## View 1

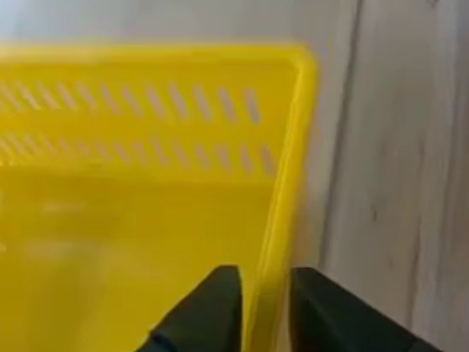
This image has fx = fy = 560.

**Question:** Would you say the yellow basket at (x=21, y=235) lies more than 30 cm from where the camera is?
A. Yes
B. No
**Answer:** B

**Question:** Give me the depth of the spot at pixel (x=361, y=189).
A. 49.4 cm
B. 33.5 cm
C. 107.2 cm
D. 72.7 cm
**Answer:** B

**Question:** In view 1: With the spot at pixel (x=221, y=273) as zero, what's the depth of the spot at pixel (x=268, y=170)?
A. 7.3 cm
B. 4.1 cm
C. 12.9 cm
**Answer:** A

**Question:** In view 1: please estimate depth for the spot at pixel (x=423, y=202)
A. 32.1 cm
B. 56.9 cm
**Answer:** A

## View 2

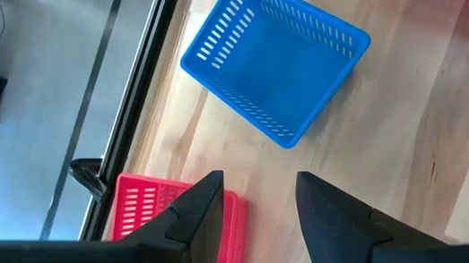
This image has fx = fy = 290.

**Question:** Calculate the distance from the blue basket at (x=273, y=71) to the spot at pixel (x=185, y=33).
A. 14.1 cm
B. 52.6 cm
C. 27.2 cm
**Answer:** A

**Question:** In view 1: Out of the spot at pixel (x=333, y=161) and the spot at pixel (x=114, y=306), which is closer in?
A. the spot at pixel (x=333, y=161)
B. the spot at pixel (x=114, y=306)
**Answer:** B

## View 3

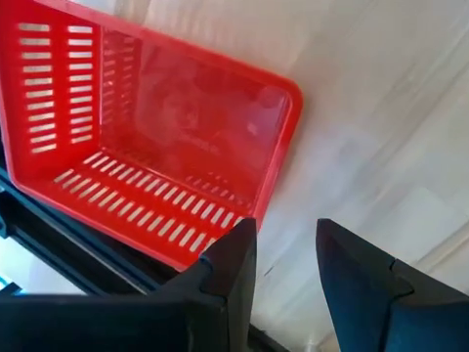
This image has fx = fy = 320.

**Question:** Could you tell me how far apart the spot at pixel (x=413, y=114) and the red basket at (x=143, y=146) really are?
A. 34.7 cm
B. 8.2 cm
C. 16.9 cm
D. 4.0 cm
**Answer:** C

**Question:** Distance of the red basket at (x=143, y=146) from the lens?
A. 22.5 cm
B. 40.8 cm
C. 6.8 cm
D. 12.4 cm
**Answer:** A

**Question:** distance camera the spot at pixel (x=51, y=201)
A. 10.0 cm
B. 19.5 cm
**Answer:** B

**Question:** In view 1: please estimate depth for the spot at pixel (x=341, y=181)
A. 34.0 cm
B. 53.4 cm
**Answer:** A

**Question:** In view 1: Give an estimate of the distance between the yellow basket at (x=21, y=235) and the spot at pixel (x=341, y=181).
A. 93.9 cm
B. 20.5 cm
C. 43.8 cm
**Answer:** B

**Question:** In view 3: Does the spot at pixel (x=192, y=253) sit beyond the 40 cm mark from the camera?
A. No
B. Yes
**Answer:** A

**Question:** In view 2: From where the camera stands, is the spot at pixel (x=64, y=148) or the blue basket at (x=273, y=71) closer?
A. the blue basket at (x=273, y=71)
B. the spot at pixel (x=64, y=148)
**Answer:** A

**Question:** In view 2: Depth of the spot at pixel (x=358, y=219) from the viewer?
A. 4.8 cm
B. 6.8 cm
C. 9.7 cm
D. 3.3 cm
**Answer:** B

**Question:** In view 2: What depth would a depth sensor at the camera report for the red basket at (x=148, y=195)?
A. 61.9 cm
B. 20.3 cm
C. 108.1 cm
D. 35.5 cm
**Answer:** D

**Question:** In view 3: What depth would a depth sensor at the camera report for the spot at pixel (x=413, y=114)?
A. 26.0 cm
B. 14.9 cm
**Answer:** B

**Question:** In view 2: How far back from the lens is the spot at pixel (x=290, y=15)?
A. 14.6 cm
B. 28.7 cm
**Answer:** B

